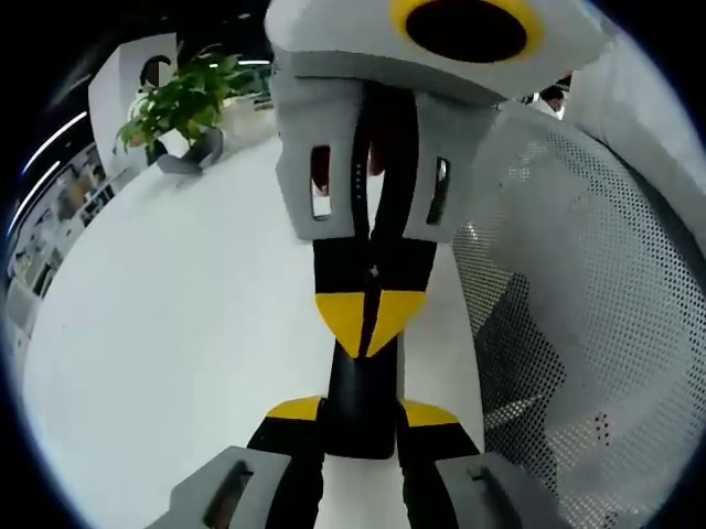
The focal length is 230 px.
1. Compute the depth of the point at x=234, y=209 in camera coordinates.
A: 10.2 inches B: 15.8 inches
A
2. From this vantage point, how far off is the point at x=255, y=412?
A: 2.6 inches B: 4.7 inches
B
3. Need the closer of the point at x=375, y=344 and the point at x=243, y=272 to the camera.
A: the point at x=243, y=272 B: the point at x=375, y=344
B
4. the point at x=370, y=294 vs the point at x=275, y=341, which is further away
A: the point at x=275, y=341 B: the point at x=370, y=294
A
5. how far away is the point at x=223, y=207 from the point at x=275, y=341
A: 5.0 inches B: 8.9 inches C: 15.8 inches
B
